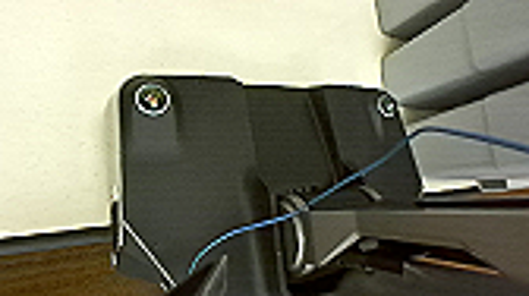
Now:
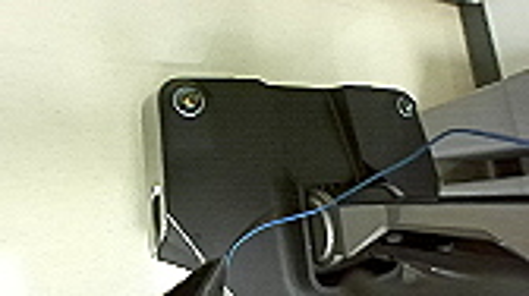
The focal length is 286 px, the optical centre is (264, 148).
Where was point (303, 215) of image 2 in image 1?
[273, 222]
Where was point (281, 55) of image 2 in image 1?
[260, 53]
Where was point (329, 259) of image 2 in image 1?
[300, 268]
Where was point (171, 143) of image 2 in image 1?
[131, 145]
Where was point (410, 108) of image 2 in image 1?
[392, 108]
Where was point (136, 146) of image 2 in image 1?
[103, 149]
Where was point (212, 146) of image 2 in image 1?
[177, 148]
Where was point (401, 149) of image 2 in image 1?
[381, 150]
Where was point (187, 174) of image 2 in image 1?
[148, 180]
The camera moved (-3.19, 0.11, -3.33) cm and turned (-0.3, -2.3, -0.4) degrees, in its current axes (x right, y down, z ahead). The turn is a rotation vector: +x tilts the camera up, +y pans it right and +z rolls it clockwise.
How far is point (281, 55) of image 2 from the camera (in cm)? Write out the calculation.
Match in image 1: (260, 53)
Lens distortion: small
With the camera's turn undone = (260, 53) rotated by (0.3, 2.3, 0.4) degrees = (272, 51)
Disparity in x = 272 - 281 = -9 px, too small to triangulate
Depth by eye: about 96.5 cm
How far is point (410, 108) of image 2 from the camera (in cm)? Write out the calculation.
Match in image 1: (392, 108)
Lens distortion: small
With the camera's turn undone = (392, 108) rotated by (0.3, 2.3, 0.4) degrees = (406, 107)
Disparity in x = 406 - 410 = -4 px, too small to triangulate
Depth by eye: about 72.1 cm
